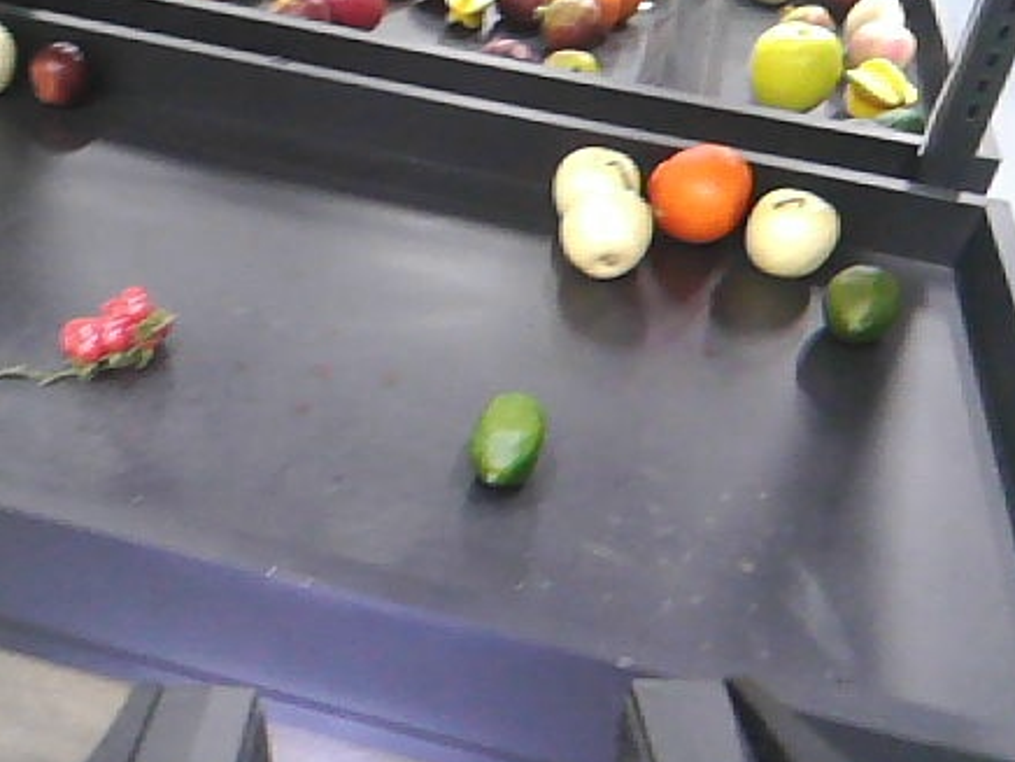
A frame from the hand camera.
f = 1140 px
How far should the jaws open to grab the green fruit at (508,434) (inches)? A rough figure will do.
~2 in

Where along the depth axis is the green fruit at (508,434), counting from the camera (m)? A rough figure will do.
~0.78 m

